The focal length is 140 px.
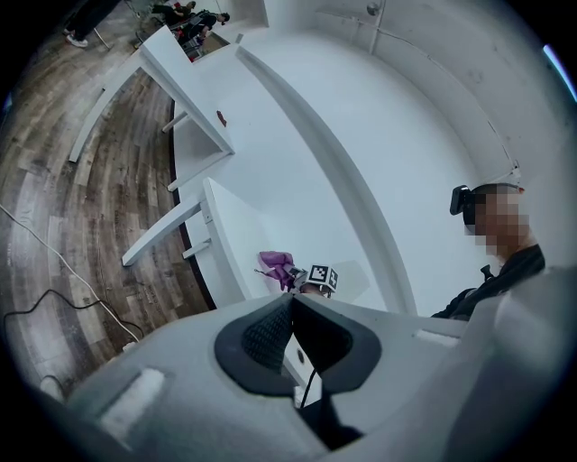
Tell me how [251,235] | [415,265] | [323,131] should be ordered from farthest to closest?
[323,131]
[415,265]
[251,235]

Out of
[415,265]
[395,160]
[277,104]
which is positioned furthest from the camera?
[277,104]

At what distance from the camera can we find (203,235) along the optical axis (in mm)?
971

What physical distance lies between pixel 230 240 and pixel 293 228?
0.589 m

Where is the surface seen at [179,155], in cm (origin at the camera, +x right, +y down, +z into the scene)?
(-112.0, -72.5, 107.3)

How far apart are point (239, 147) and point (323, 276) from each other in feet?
3.835

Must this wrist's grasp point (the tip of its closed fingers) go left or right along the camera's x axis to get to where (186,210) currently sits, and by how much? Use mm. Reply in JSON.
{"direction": "left", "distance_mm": 367}

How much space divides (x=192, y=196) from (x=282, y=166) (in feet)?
2.395

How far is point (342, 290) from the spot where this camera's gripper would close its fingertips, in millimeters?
452

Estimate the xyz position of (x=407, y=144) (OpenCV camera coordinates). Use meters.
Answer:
(0.943, -0.658, 0.792)

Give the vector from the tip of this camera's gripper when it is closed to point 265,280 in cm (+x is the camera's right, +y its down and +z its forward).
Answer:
(-9.8, 14.3, 36.9)

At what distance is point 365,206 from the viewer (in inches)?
34.93

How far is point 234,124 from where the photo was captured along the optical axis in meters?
1.062

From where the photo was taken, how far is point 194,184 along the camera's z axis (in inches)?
40.49

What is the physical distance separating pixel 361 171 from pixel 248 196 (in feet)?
2.612

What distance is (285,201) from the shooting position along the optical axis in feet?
3.120

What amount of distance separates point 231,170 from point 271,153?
351mm

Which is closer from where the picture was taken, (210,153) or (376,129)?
(376,129)

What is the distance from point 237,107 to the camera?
42.68 inches

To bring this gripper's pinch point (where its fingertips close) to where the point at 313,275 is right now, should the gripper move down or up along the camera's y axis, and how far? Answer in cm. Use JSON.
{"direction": "down", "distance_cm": 9.2}

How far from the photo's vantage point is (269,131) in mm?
1027

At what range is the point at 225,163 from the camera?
102.0 centimetres

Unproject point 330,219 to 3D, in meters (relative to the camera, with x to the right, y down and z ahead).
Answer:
(0.277, -0.049, 0.918)

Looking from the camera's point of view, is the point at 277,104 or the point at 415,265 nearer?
the point at 415,265

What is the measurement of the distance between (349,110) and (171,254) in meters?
1.764

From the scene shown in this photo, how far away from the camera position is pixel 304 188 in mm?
954
